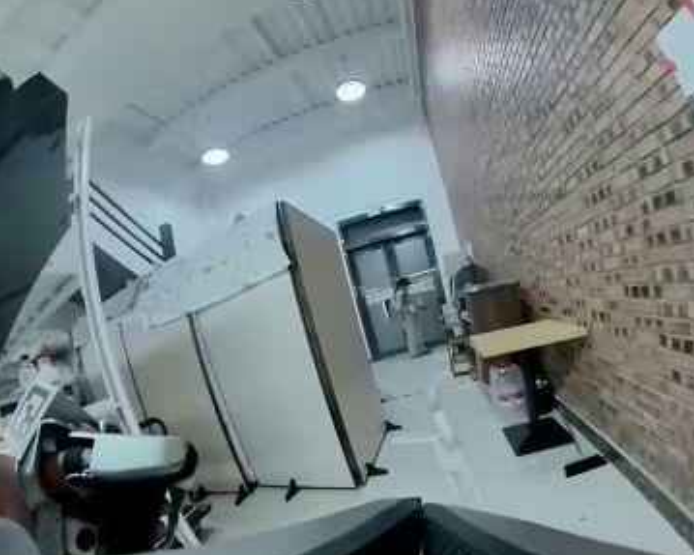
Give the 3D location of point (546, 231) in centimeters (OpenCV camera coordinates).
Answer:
(116.2, -34.1, 153.8)

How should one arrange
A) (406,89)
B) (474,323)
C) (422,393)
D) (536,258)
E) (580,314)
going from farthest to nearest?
1. (406,89)
2. (422,393)
3. (474,323)
4. (536,258)
5. (580,314)

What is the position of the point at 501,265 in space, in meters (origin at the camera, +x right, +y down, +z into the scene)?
(1.542, -0.178, 2.746)

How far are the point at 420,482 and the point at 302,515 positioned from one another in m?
0.735

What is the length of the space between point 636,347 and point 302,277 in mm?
1650

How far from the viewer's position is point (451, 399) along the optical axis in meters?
2.531

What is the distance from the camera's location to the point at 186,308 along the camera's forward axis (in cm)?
195.5

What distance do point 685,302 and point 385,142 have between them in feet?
21.070

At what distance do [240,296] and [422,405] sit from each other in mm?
1979

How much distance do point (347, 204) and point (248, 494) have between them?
5543 mm

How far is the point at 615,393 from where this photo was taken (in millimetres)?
900

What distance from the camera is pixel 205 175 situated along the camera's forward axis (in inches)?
277.90

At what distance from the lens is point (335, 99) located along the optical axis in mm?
6489

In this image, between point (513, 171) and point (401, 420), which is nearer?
point (513, 171)

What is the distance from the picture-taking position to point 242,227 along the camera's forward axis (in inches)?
70.75

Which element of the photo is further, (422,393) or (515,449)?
(422,393)

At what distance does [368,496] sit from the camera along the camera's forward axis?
138.1cm

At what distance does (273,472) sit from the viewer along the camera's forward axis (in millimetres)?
1758

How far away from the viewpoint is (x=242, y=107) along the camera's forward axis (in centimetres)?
587.4

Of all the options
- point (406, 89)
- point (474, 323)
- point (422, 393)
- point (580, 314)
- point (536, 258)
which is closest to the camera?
point (580, 314)

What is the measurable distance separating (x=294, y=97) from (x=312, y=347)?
6156 mm

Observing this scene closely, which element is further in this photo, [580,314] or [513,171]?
[513,171]

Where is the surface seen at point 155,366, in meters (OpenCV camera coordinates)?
(-1.506, 0.594, 2.099)
